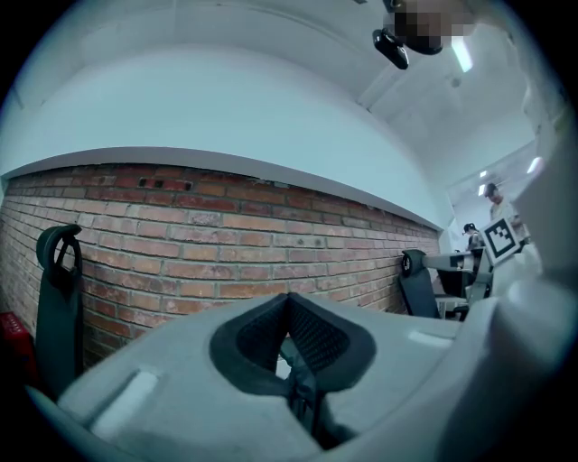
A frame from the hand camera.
Is the surface at column 284, row 239 less than 66 cm out from the lens?
Yes

Compute the depth of the surface at column 191, row 285 in camera coordinates. Answer in a sentence.
The depth of the surface at column 191, row 285 is 35.4 cm.

From this vantage point, how far off is the surface at column 399, row 237? Answer in a sentence.
The surface at column 399, row 237 sits 87.5 cm from the camera.

camera to the surface at column 361, row 290 longer than camera to the surface at column 367, row 119?
No

Tell me the distance from the viewpoint to the surface at column 405, row 219. Answer in a sentence.
The picture puts the surface at column 405, row 219 at a depth of 99.2 cm.

Estimate, in the real 3D scene, the distance from the surface at column 350, row 216 to the surface at column 361, row 290. Answer in a sentence.
The surface at column 361, row 290 lies at a distance from the surface at column 350, row 216 of about 38.8 cm.

How far is the surface at column 350, row 216 from me, looking through this camera? Answer in a sentence.
In camera coordinates, the surface at column 350, row 216 has a depth of 69.3 cm.

